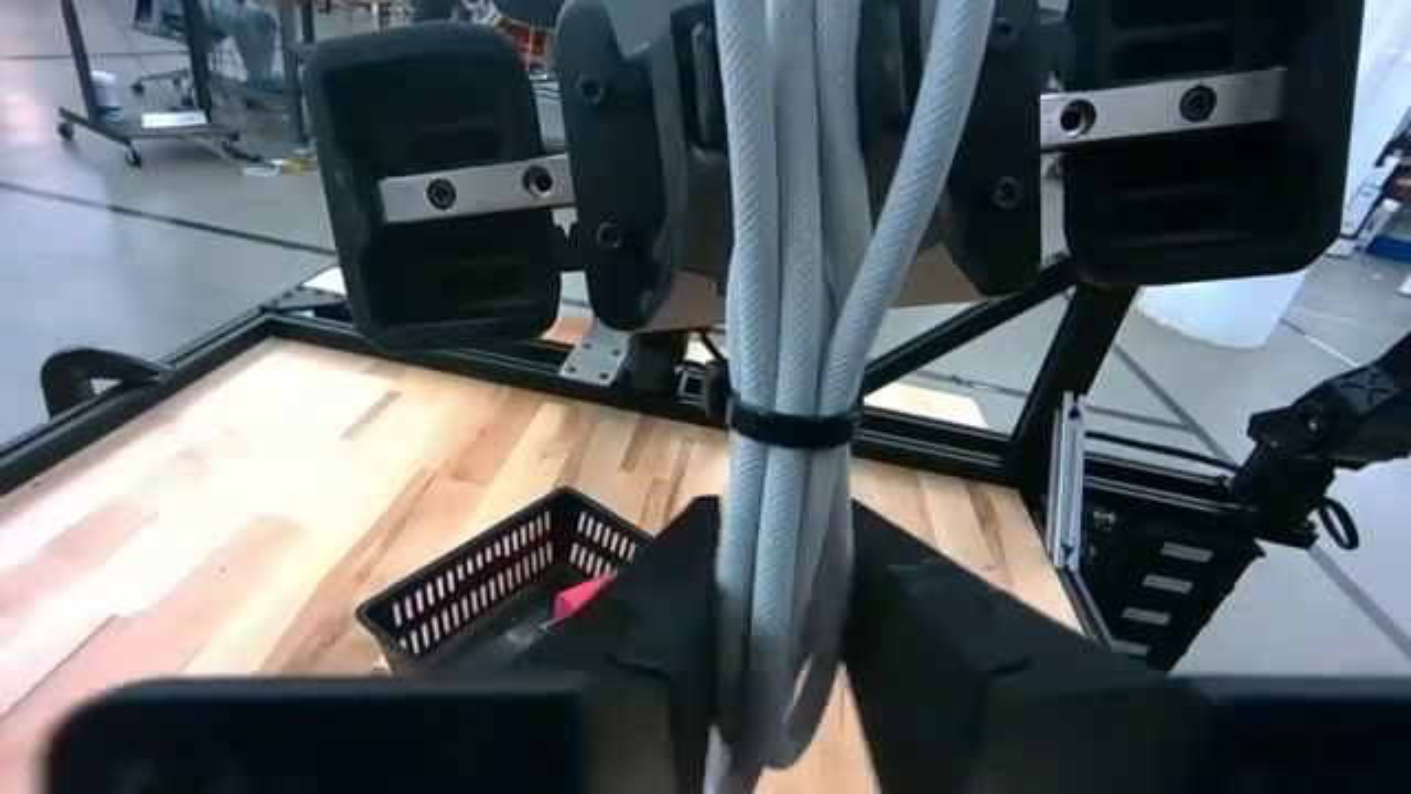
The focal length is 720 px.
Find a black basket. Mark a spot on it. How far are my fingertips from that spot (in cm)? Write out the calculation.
Where the fingertips would meet: pixel (777, 528), depth ≈ 11.0 cm
Black basket: pixel (464, 614), depth ≈ 41.4 cm
Forward = object depth - fingertip depth = 41.4 - 11.0 = 30.4 cm
Right of the fingertips ≈ -15.4 cm
Down from the fingertips ≈ 10.3 cm
Total distance = √(forward² + right² + down²) = √(30.4² + (-15.4)² + 10.3²) = 35.6 cm
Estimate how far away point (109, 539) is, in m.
0.430
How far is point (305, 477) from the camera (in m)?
0.512
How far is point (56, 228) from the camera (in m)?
2.759
